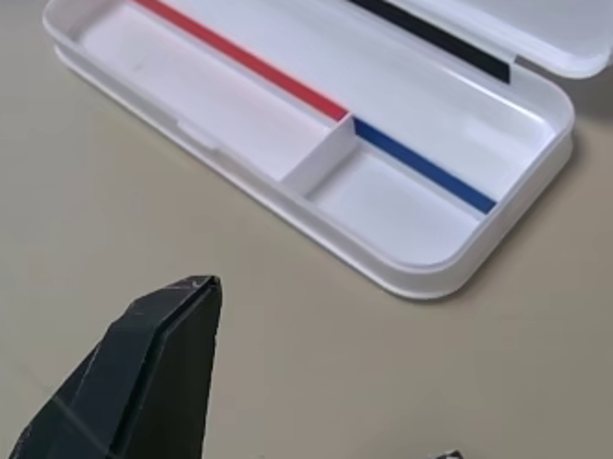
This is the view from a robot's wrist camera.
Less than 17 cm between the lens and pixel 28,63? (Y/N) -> N
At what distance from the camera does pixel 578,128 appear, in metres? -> about 0.238 m
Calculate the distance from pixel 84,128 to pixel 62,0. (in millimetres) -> about 61 mm
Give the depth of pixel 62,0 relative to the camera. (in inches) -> about 11.9 in
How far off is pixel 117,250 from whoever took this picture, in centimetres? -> about 24.3 cm
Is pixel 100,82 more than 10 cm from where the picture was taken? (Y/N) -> Y
